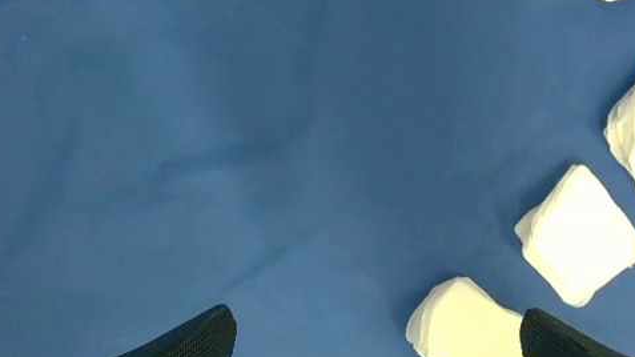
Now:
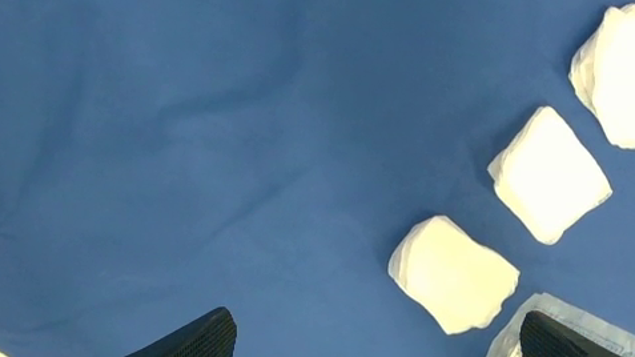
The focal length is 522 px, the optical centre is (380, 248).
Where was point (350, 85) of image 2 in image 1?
[368, 140]
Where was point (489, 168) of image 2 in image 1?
[516, 228]
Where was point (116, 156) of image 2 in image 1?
[113, 213]
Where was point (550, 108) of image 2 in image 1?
[583, 166]
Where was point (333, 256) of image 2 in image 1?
[346, 318]
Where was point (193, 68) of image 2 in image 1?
[198, 120]
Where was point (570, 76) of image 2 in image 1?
[605, 133]
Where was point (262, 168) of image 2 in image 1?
[271, 226]
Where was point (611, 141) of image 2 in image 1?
out of view
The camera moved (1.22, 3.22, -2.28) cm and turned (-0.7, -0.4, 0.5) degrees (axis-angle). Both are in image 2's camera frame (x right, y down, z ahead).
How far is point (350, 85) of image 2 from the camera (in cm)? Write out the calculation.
Match in image 1: (368, 140)
Lens distortion: small
With the camera's turn undone = (368, 140) rotated by (0.7, 0.4, -0.5) degrees = (371, 133)
Shift in y = 133 - 85 = 48 px
Pixels from centre = 133 - 248 = -115 px
Depth = (focal length * move down - pixels from centre * move ahead) / shift = (522 * 3.22 - (-115) * (-2.28)) / 48 = (1680.84 - 262.2) / 48 = 1418.64 / 48 = 29.6 cm
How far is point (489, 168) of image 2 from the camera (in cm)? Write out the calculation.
Match in image 1: (516, 228)
Lens distortion: small
With the camera's turn undone = (516, 228) rotated by (0.7, 0.4, -0.5) degrees = (520, 220)
Shift in y = 220 - 168 = 52 px
Pixels from centre = 220 - 248 = -28 px
Depth = (focal length * move down - pixels from centre * move ahead) / shift = (522 * 3.22 - (-28) * (-2.28)) / 52 = (1680.84 - 63.84) / 52 = 1617 / 52 = 31.1 cm
